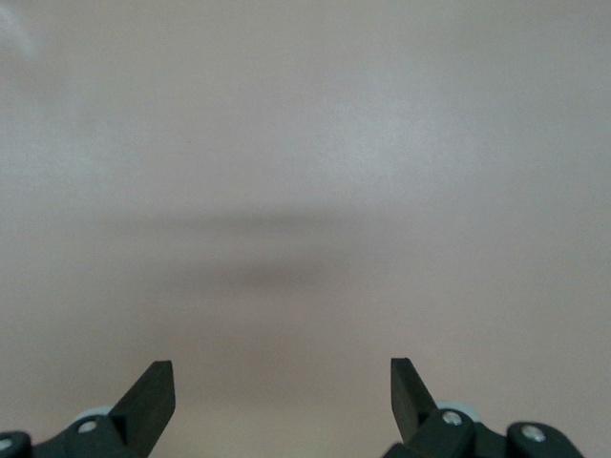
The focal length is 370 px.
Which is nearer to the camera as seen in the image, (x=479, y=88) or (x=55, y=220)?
(x=479, y=88)

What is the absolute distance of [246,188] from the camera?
0.623 metres

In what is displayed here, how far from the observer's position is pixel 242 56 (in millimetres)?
591

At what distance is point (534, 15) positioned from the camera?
0.552 m

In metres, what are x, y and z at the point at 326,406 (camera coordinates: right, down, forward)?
(0.033, 0.324, 0.675)

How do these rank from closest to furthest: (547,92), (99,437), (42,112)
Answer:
(99,437) < (547,92) < (42,112)

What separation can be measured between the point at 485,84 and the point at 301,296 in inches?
17.90

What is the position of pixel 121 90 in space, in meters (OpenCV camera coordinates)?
(-0.311, -0.235, 0.612)

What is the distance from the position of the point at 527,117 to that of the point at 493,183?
0.113m

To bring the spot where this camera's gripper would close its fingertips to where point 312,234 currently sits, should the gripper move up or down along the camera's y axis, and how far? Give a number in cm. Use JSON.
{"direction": "up", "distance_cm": 5.3}

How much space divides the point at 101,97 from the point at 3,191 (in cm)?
25.3

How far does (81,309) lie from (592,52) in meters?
0.954

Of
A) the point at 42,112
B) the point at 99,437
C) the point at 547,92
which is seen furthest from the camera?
the point at 42,112

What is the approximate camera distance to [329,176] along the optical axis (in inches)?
24.04

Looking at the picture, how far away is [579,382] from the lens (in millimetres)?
635

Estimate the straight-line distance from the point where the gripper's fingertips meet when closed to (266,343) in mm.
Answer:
524

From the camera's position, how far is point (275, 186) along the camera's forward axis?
619 millimetres

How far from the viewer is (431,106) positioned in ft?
1.912

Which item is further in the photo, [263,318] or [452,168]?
[263,318]

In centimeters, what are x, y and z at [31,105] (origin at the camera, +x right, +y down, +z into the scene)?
(-47.4, -21.4, 62.6)

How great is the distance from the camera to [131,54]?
602mm

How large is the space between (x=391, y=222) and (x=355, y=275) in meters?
0.108

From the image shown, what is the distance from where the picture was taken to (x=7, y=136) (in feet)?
2.092

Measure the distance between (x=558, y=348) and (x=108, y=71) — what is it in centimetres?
89.4

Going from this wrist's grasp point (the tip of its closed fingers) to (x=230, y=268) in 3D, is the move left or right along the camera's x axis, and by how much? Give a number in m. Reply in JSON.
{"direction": "left", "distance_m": 0.124}

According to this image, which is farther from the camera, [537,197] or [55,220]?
[55,220]

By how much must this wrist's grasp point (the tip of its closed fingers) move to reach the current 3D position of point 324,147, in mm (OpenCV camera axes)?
(37, -196, 440)
